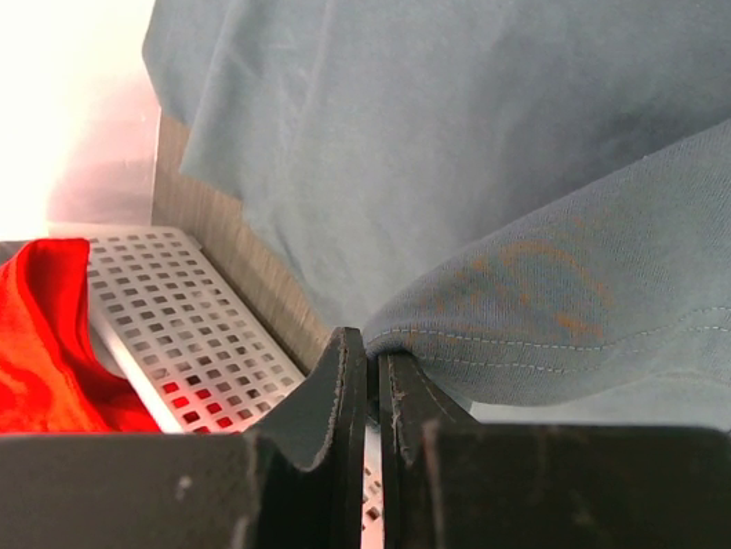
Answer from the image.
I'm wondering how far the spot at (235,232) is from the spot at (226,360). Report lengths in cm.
9.2 cm

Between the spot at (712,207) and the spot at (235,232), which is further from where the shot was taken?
the spot at (235,232)

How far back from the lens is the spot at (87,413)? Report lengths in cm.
26.6 cm

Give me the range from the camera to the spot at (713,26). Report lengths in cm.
14.7 cm

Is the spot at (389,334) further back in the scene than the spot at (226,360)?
nope

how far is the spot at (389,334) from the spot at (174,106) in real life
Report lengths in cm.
29.7 cm

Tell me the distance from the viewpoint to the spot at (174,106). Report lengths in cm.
36.6 cm

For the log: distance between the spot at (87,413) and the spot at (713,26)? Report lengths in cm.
29.5 cm

